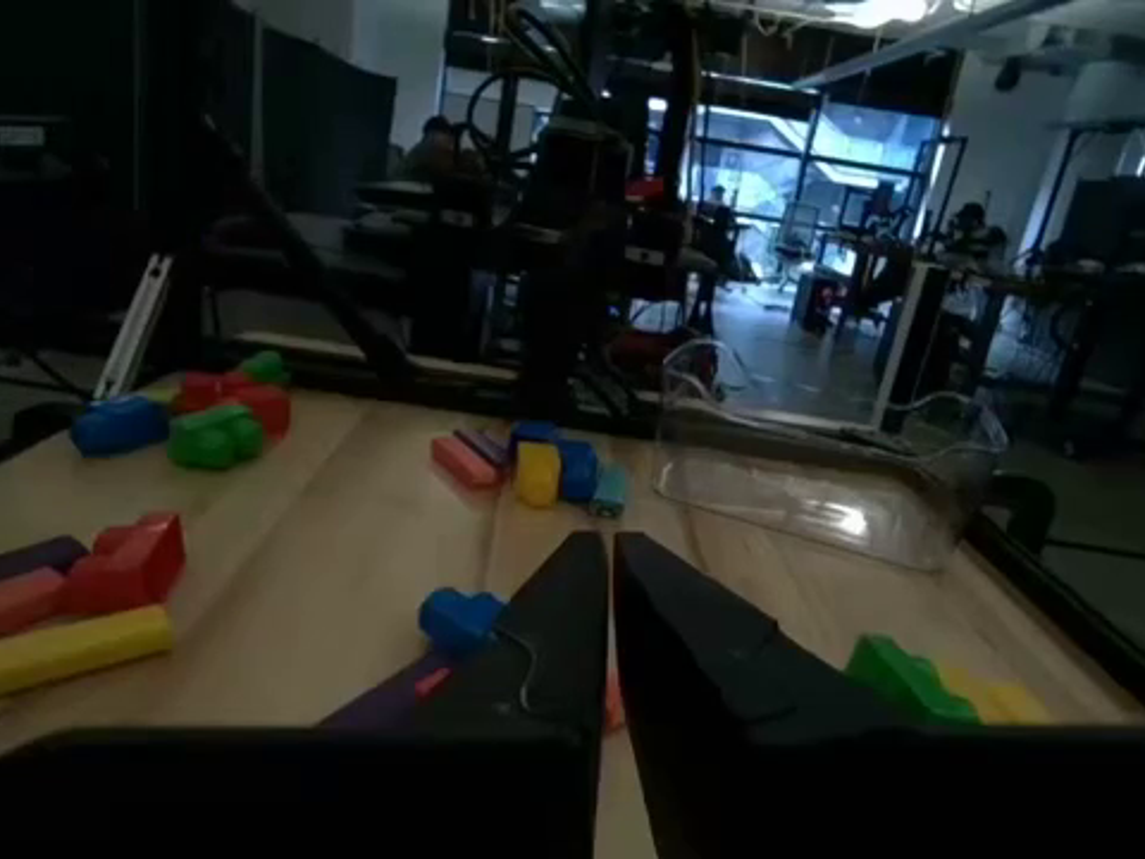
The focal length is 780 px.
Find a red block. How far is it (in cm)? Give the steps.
Location: (125, 581)
Endpoints: (71, 575), (185, 552)
Apparent size = √((185 - 71)² + (575 - 552)²) = 116 px
Physical size ≈ 5.7 cm
Depth = focal length · physical size / apparent size = 780 · 5.7 / 116 = 38.3 cm
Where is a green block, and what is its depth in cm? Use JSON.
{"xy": [898, 671], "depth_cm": 38.3}
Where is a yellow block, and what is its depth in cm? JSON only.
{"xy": [48, 654], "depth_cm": 32.9}
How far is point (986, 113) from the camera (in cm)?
504.5
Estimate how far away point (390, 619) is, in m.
0.418
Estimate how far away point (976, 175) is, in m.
5.121
